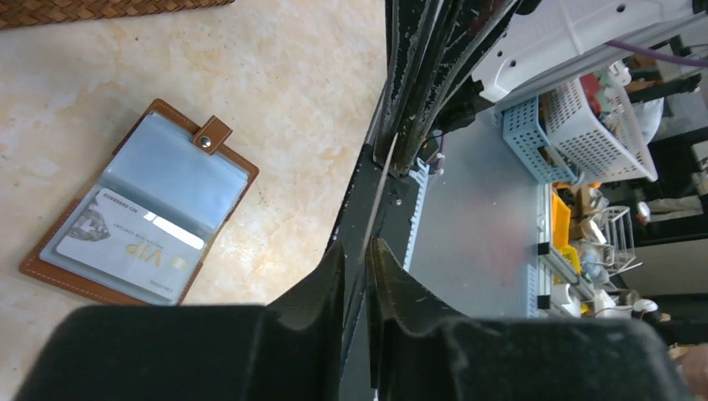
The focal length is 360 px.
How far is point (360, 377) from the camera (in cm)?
39.2
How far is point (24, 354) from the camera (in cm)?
22.6
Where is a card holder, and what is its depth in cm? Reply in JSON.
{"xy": [121, 251], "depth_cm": 26.5}
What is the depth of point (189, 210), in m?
0.299
